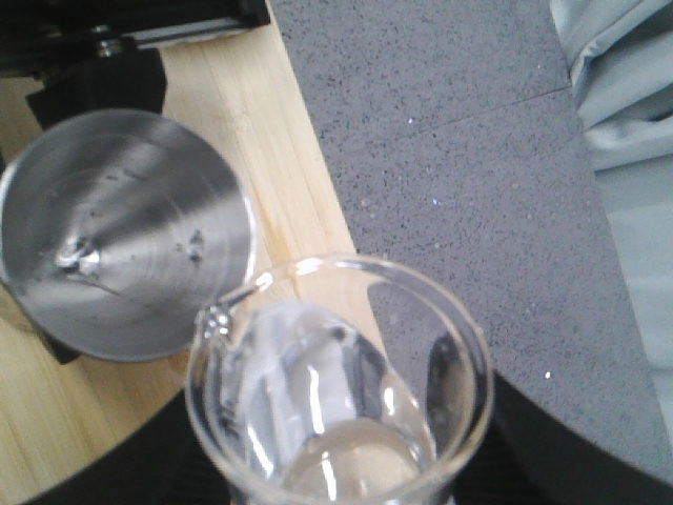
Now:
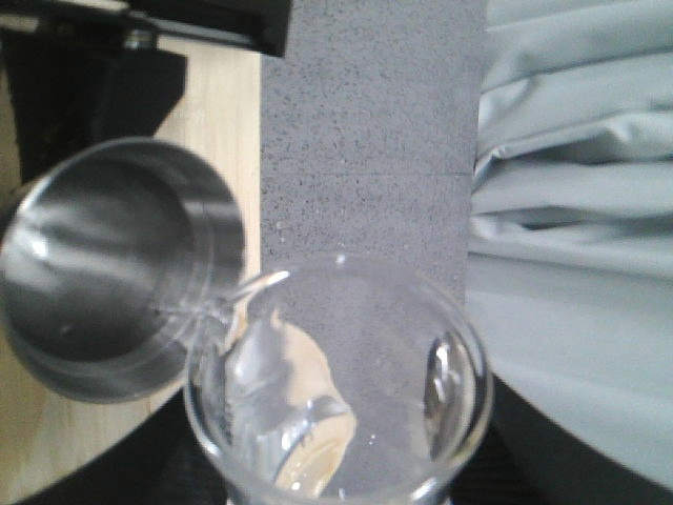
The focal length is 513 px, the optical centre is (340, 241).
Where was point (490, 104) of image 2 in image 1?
[564, 4]
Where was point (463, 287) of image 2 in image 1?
[601, 211]
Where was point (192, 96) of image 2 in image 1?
[234, 106]
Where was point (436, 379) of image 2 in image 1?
moved
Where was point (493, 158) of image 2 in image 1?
[587, 59]
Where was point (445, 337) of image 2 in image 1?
moved
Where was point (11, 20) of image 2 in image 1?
moved
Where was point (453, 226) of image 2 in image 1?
[566, 148]
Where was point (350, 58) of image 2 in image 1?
[384, 17]
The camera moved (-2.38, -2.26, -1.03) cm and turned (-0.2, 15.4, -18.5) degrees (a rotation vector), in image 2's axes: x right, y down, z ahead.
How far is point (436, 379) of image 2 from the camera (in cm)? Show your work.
Match in image 1: it moved, so can't triangulate
Estimated depth ≈ 10.6 cm
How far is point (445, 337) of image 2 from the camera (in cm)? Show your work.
Match in image 1: it moved, so can't triangulate
Estimated depth ≈ 10.0 cm
